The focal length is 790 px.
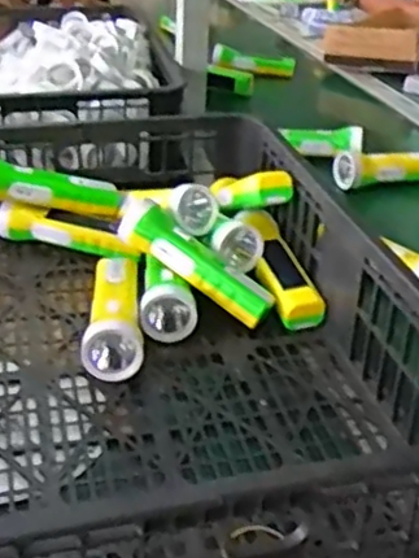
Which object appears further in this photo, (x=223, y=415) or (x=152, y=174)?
(x=152, y=174)

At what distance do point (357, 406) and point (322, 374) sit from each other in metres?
0.049

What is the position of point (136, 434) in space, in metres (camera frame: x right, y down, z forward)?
(-0.060, 0.126, 0.649)

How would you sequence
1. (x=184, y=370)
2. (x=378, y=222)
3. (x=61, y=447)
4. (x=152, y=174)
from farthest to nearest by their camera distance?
(x=378, y=222) > (x=152, y=174) > (x=184, y=370) > (x=61, y=447)

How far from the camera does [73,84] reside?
108.5 cm

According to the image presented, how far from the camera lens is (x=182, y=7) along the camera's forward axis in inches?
42.29

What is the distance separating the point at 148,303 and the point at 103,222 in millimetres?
193

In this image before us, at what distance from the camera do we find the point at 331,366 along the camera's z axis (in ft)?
2.413

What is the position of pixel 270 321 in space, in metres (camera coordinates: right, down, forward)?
(0.061, 0.042, 0.792)

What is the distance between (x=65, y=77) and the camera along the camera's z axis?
1077 mm

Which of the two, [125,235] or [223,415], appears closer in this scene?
[223,415]

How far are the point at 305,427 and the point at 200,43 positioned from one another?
0.660m

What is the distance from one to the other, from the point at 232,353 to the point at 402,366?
16.5cm

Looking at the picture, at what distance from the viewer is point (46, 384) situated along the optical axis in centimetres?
69.3

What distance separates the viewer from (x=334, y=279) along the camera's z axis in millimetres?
757

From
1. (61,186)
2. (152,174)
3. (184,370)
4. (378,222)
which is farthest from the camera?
(378,222)

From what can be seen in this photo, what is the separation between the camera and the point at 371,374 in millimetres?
702

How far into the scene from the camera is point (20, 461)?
610mm

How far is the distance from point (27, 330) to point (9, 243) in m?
0.149

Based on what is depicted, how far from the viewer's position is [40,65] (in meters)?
1.061

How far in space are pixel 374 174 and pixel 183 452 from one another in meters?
0.610

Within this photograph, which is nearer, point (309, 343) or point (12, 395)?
point (12, 395)

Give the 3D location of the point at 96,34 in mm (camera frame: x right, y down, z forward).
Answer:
(-181, -391, 1230)
